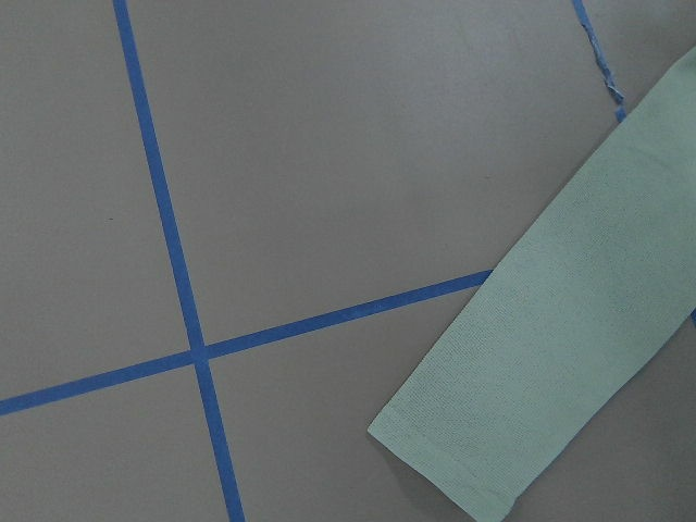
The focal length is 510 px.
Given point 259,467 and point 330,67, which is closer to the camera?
point 259,467

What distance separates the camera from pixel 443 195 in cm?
41.5

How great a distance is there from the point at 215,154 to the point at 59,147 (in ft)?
0.38

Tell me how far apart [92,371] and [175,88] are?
8.78 inches

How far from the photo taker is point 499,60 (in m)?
0.45

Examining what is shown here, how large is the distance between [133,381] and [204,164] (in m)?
0.17

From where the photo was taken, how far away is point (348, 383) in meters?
0.38

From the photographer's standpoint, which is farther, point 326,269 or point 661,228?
point 661,228

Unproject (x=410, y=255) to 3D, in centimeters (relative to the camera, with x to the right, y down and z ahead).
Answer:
(4.9, -0.7, 40.2)

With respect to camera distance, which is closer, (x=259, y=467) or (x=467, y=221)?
(x=259, y=467)

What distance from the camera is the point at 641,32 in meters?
0.47

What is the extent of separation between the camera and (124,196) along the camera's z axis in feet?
1.24

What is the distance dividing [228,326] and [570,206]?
0.972ft

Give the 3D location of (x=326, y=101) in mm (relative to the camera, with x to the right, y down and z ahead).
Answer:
(-18, -134, 416)

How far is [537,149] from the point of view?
43.5 cm

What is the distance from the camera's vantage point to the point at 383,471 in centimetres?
36.8

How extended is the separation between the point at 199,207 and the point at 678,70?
1.486 feet

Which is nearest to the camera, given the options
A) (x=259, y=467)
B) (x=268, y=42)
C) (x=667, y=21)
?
(x=259, y=467)

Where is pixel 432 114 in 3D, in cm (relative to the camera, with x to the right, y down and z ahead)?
(7.1, -12.6, 42.7)

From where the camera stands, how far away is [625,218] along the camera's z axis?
43.1cm

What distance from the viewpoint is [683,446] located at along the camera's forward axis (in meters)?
0.40

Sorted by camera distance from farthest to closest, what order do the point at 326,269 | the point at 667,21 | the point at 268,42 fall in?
1. the point at 667,21
2. the point at 268,42
3. the point at 326,269

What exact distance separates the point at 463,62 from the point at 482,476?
0.34 meters
